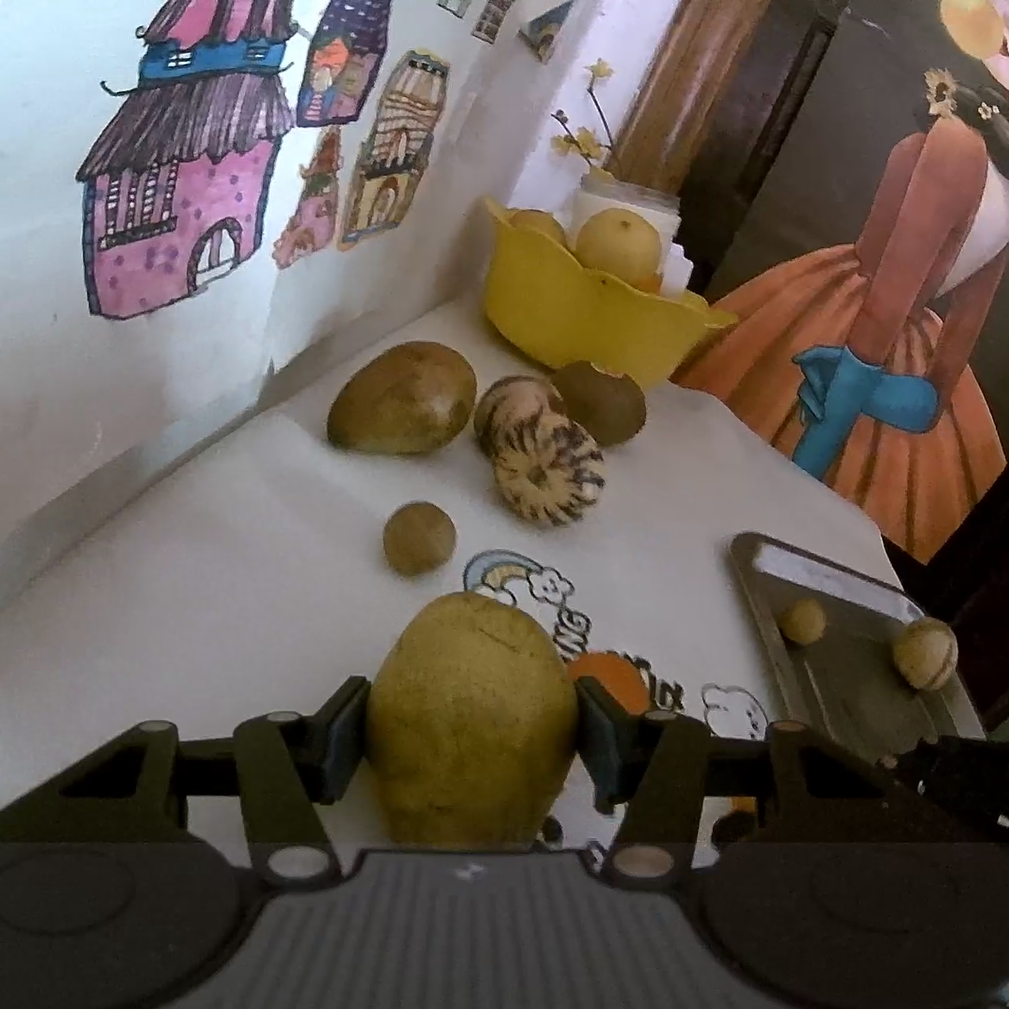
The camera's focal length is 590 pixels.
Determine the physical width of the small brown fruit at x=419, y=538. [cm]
About 2.7 cm
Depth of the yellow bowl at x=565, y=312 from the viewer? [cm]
About 37.3 cm
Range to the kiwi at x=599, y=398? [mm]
About 340 mm
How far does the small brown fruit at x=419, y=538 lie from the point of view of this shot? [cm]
About 20.8 cm
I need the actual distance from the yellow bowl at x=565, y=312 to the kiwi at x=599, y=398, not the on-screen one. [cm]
About 7.9 cm
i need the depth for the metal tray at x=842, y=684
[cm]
About 27.0 cm
